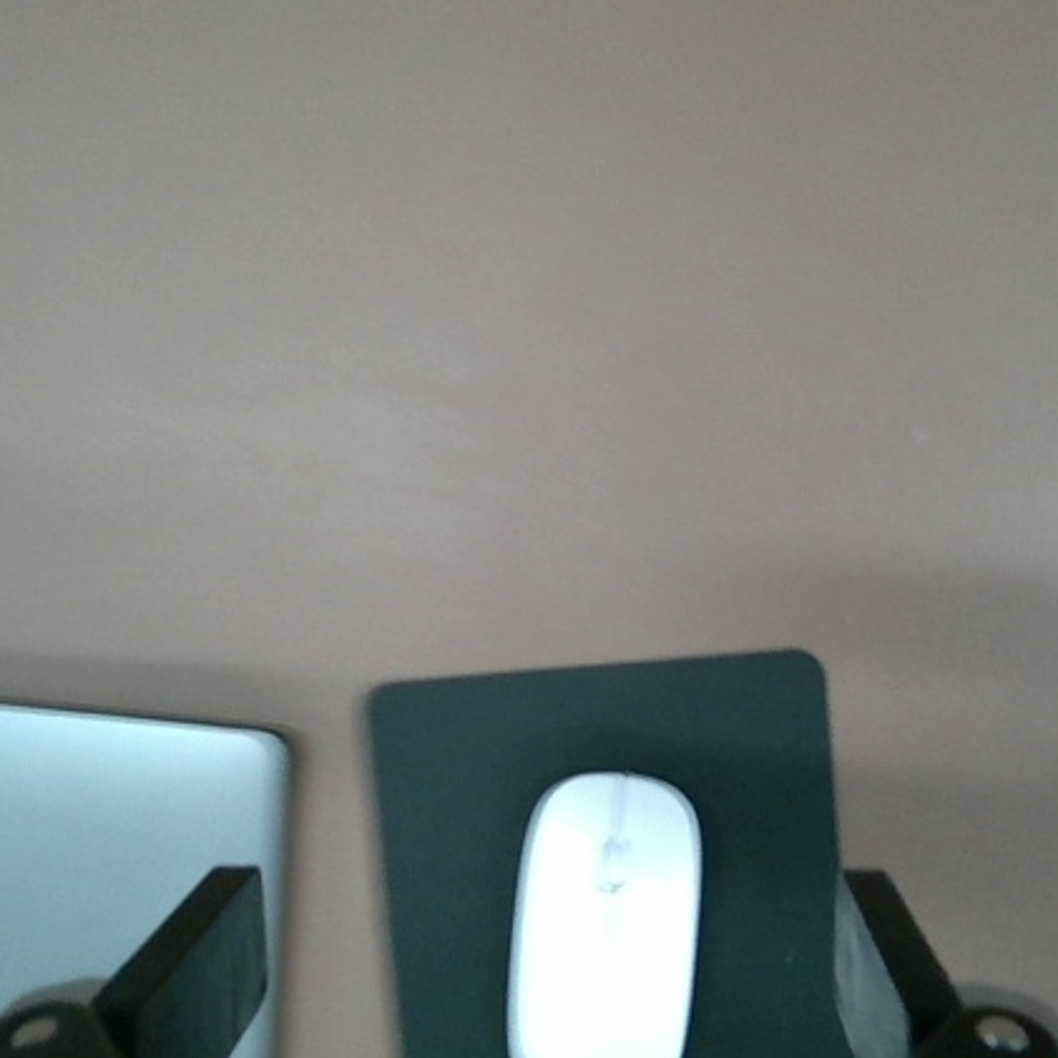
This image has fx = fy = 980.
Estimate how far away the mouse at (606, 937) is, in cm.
31.6
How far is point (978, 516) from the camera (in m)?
0.32
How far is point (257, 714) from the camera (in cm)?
33.9
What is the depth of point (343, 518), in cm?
33.6
